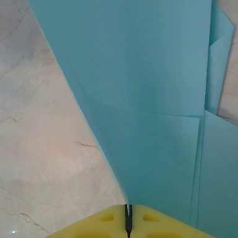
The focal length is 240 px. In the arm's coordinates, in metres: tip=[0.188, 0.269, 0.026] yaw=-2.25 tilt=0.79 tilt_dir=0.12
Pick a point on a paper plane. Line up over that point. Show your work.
Paper plane: at (140, 70)
Spot straight below the gripper: (153, 208)
Offset right in the image ~ -0.004 m
Offset up in the image ~ 0.062 m
Image right, in the arm's axes = (cos(yaw), sin(yaw)) = (cos(-2.25), sin(-2.25)) = (-0.628, -0.778)
Image up, in the arm's axes = (-sin(yaw), cos(yaw)) = (0.778, -0.628)
Move = offset right * image right + offset up * image up = -0.004 * (-0.628, -0.778) + 0.062 * (0.778, -0.628) = (0.051, -0.036) m
New position = tip + move = (0.188, 0.269) + (0.051, -0.036) = (0.239, 0.233) m
Length of the move = sqrt(0.051**2 + (-0.036)**2) = 0.062 m
Lined up already (within 0.02 m)? 0.062 >= 0.02, so no
